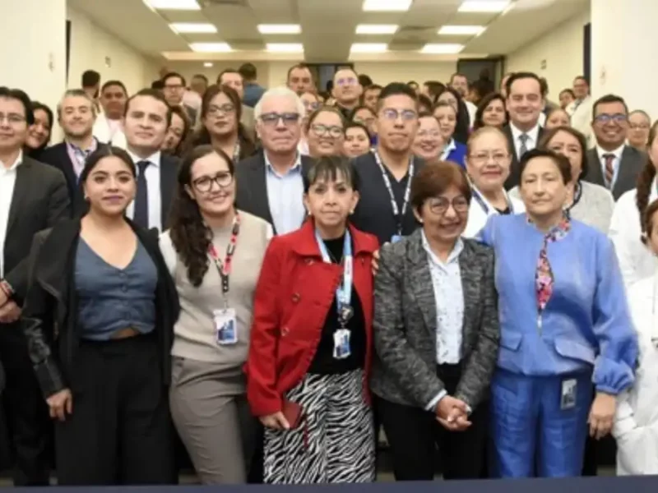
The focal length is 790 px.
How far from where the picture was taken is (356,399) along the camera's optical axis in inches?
105

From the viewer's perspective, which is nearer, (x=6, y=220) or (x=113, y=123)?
(x=6, y=220)

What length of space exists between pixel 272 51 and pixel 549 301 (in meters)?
16.2

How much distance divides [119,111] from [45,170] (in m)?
2.86

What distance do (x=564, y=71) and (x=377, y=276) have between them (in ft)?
41.8

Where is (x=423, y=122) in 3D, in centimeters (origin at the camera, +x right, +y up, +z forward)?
(48, 62, 399)

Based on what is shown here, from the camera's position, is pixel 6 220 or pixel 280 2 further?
pixel 280 2

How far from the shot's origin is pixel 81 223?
9.01 ft

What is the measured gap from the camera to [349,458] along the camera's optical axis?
2629 mm

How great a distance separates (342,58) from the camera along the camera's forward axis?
730 inches

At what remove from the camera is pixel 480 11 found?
12391 millimetres

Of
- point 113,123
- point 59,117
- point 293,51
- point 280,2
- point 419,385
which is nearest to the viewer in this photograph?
point 419,385

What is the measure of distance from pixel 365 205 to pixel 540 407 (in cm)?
107

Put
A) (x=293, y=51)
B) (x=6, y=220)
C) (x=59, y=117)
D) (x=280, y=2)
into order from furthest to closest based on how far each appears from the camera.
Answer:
1. (x=293, y=51)
2. (x=280, y=2)
3. (x=59, y=117)
4. (x=6, y=220)

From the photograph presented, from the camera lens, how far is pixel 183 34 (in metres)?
15.3

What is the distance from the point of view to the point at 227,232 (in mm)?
2779

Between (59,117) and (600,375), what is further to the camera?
(59,117)

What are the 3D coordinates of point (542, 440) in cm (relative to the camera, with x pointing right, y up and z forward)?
(72, -66, 267)

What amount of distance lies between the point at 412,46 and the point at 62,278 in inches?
598

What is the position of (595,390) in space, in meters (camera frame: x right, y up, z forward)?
(0.92, -0.50, 2.75)

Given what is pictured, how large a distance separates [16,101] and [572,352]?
98.8 inches

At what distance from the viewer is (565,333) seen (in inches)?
104

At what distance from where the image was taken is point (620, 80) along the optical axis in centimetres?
820
